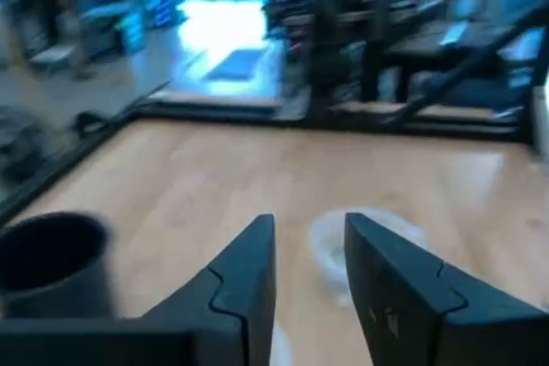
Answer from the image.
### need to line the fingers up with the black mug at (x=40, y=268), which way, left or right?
left

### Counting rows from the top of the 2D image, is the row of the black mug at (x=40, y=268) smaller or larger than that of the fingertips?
larger

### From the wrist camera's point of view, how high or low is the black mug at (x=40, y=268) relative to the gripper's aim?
161 millimeters down

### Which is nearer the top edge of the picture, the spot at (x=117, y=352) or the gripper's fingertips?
the gripper's fingertips

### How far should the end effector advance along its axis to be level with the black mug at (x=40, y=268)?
205 millimeters

